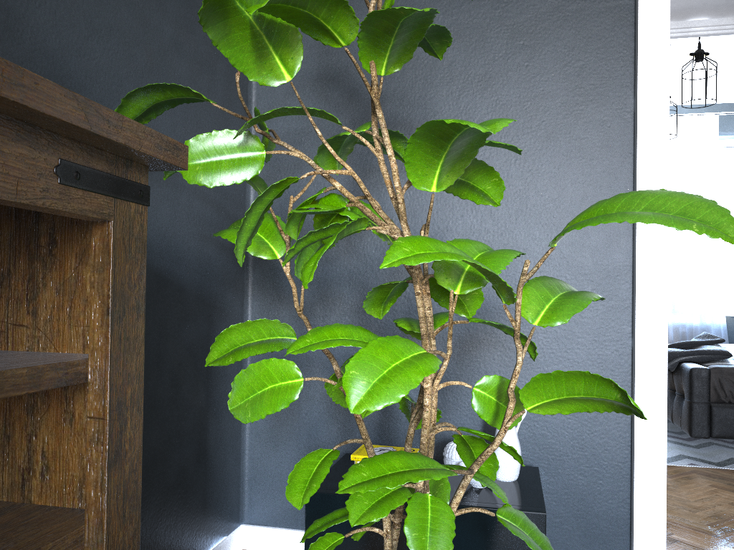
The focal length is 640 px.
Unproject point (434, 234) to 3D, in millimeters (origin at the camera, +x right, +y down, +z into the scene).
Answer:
(236, -179, 2242)

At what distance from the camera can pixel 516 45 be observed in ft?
7.19

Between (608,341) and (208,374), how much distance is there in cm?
133

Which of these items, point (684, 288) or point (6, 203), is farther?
point (684, 288)

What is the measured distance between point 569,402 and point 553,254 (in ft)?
3.87

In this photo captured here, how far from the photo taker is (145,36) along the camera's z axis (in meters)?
1.71

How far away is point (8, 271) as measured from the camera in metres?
0.99

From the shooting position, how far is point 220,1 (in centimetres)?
97

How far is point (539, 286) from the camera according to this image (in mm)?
1216

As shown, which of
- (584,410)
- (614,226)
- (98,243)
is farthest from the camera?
(614,226)

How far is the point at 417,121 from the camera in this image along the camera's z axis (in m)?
2.26

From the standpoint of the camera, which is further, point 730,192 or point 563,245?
point 730,192

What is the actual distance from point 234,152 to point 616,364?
148 centimetres

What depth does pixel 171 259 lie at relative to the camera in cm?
186

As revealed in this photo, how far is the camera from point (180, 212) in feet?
6.24

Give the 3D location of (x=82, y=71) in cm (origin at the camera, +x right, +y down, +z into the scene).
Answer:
(-65, -49, 146)

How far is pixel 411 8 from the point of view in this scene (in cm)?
100

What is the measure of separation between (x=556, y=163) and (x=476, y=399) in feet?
4.05

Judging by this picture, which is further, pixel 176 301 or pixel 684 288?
pixel 684 288

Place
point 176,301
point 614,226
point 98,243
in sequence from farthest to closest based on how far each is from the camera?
point 614,226 → point 176,301 → point 98,243

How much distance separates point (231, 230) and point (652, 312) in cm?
137

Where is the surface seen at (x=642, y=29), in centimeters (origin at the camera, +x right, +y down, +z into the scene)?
(90, -84, 207)

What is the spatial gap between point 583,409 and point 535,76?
1.47 metres
